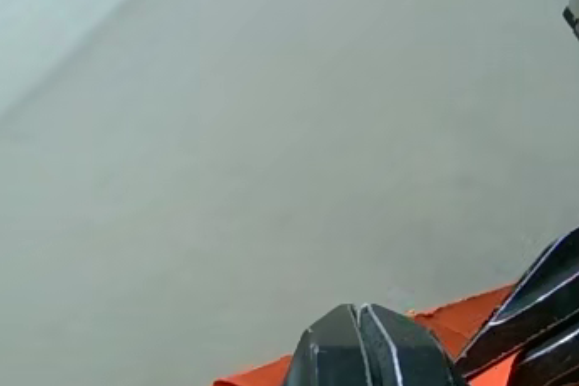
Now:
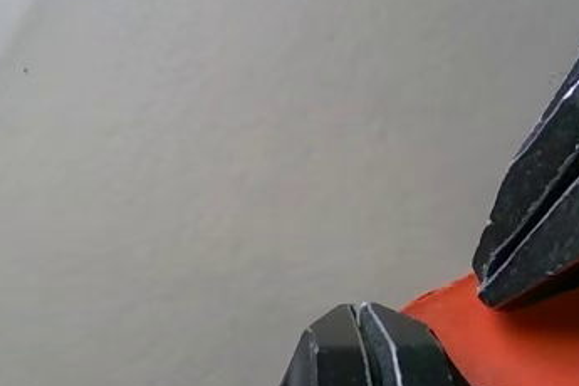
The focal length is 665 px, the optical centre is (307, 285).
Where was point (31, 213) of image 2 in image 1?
[29, 256]
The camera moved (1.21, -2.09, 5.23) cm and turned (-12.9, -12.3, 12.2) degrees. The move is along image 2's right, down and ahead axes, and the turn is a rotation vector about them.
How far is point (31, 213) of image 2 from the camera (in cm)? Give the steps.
In image 1: (29, 256)
Lens distortion: small
Corrected for the turn = (29, 256) rotated by (12.9, 12.3, -12.2) degrees = (164, 153)
Disparity in x = 164 − 31 = 133 px
Pixels from centre = 164 − 307 = -143 px
Depth = (focal length × move right − pixels from centre × move ahead) / disparity = (665 × 1.21 − (-143) × 5.23) / 133 = (804.65 − (-747.89)) / 133 = 1552.54 / 133 = 11.7 cm
